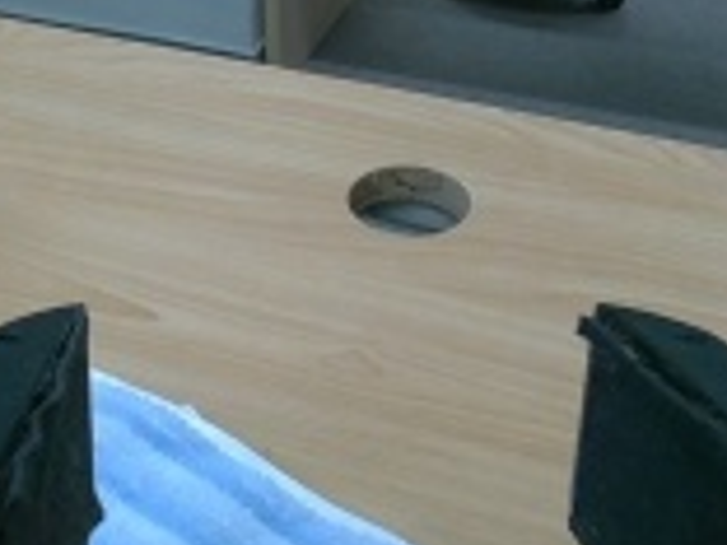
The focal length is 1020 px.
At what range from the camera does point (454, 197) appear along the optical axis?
1.390ft

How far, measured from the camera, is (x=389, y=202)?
0.419 meters

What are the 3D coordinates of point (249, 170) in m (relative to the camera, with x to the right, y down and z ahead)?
(-0.050, -0.044, 0.434)

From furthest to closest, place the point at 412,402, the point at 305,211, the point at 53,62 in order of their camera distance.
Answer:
the point at 53,62, the point at 305,211, the point at 412,402

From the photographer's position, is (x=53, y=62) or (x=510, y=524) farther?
(x=53, y=62)

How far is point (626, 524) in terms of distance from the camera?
0.307 ft

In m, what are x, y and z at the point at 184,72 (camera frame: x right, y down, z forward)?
(-0.090, -0.099, 0.501)

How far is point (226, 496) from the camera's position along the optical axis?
27.6 centimetres

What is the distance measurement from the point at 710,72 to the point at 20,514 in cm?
175.6

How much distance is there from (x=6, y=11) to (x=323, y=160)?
4.571ft

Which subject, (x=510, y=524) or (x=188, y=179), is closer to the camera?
(x=510, y=524)

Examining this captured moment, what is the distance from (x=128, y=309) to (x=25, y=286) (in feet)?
0.142

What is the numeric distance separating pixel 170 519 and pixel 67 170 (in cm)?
21.0

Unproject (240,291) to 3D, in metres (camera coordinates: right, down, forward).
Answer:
(-0.046, 0.007, 0.372)

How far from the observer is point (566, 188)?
0.430 metres

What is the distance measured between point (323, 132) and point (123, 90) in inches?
4.12

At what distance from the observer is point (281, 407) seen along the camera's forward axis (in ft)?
1.077

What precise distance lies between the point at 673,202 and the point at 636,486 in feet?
1.147

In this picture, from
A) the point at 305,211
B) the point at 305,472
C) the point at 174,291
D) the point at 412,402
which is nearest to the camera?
the point at 305,472

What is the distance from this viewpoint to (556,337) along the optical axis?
35.9 centimetres

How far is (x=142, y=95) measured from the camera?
1.579 feet

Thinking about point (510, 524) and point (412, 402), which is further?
point (412, 402)

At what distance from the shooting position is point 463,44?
5.784ft
